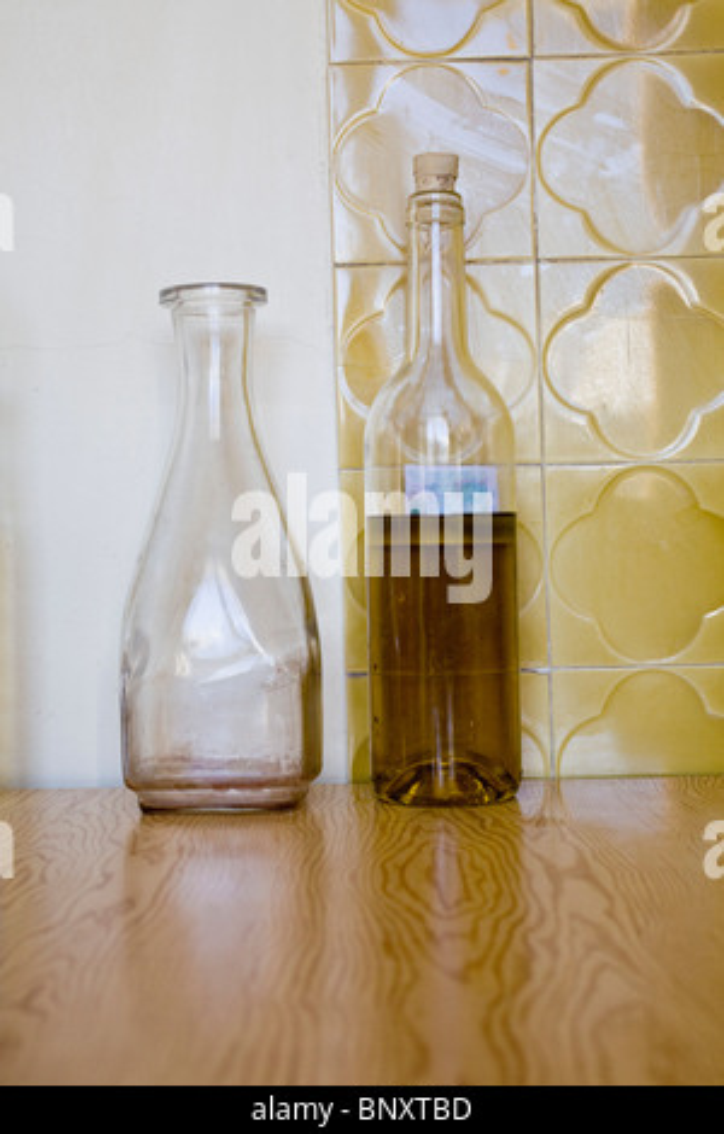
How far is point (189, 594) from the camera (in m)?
0.798
